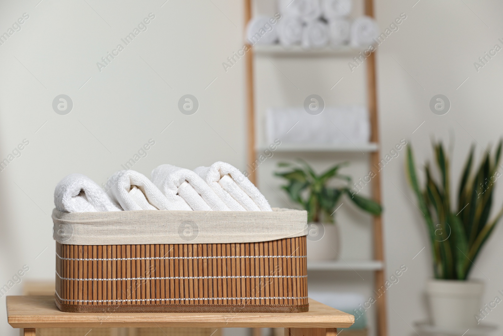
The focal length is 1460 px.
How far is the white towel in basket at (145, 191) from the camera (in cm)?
350.3
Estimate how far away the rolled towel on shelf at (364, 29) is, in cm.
585.2
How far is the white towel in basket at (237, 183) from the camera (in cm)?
361.0
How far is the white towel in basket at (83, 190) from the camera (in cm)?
347.5
